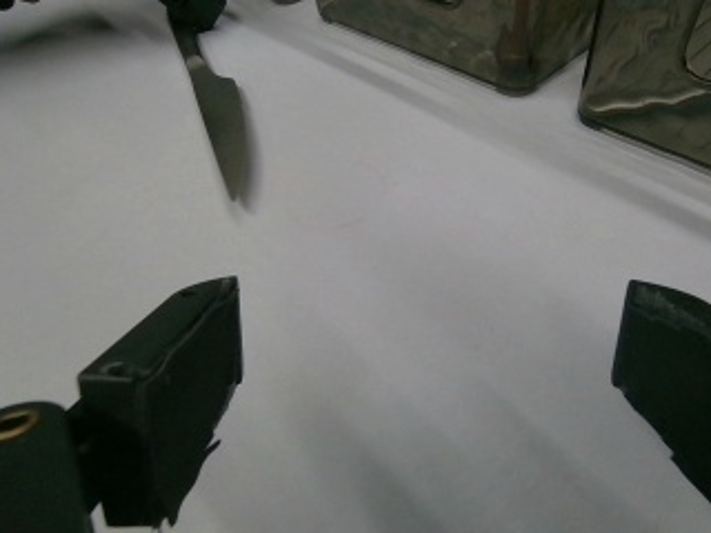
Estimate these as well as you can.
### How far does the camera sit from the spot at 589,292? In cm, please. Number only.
14.0

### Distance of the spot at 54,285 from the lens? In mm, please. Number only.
180

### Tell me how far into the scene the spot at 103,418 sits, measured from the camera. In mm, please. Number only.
63

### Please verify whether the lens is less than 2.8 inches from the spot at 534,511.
no

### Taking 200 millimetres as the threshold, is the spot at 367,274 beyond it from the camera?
no

